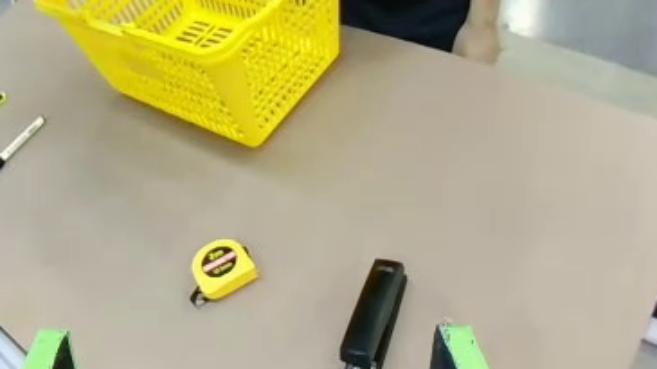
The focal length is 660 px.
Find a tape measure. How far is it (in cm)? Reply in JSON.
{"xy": [222, 269], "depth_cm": 66.6}
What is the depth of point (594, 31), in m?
2.010
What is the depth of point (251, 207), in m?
0.734
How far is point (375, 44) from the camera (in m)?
0.858
